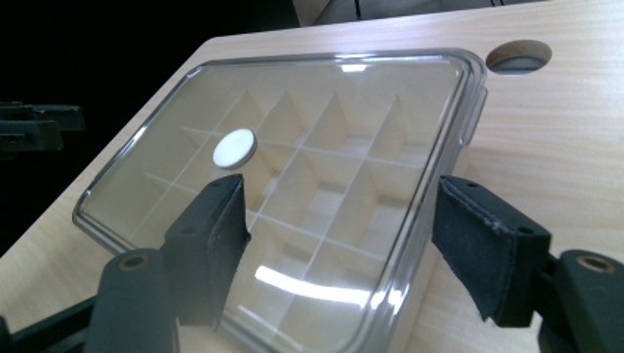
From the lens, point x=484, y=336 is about 17.6 centimetres away.
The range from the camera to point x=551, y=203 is 20.3 centimetres.
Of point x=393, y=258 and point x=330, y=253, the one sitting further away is point x=330, y=253.
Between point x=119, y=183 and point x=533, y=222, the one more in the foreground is point x=533, y=222.
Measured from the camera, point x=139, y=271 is 6.3 centimetres away.
